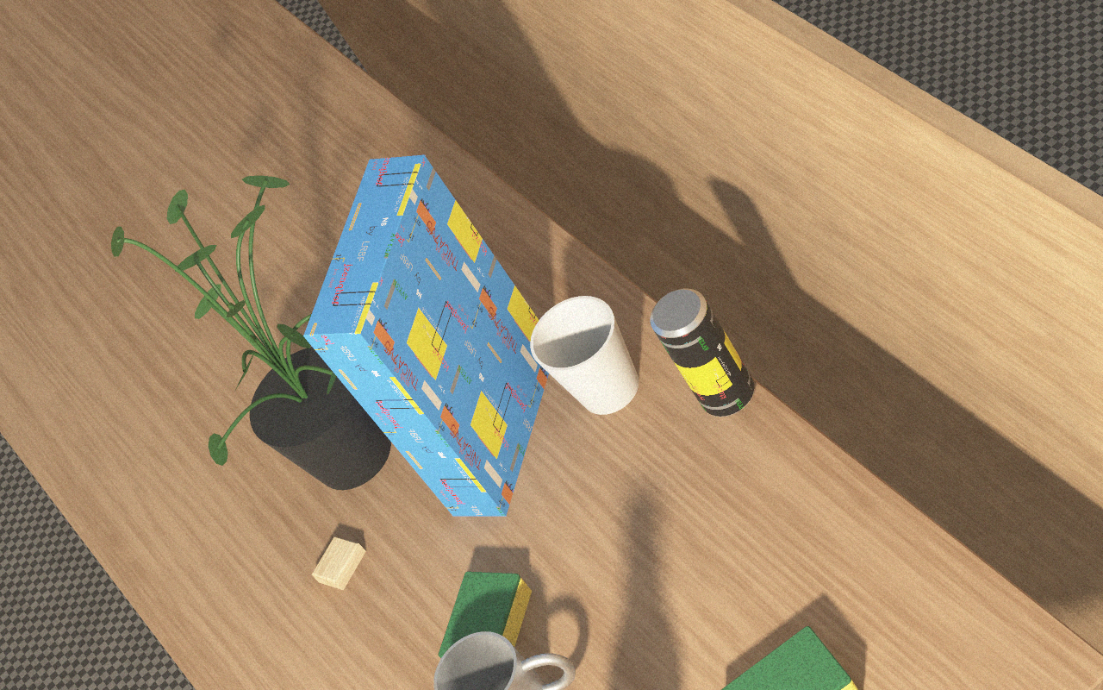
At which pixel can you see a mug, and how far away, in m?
[495, 666], 1.948 m

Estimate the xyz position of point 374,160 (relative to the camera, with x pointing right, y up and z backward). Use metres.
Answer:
(-0.158, 0.164, -1.988)

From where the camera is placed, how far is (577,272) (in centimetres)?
222.6

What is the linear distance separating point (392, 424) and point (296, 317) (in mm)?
406

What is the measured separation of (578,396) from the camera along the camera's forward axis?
6.815 feet

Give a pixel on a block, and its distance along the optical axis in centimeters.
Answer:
(339,562), 210.5 centimeters

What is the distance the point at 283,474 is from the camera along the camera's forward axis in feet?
7.311

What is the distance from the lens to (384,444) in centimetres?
217.4

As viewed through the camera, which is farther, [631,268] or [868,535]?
[631,268]

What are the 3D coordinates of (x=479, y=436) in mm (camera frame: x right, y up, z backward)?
(-66, -84, -2038)

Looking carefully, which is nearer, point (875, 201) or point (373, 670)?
point (875, 201)

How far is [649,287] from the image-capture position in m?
2.894

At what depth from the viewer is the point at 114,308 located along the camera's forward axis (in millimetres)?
2488

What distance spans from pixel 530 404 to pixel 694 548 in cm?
24.8

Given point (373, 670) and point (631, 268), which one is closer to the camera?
point (373, 670)

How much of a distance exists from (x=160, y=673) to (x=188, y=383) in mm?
936

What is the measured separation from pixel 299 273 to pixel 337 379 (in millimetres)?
301

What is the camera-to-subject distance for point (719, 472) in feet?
6.581

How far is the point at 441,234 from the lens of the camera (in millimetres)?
1989
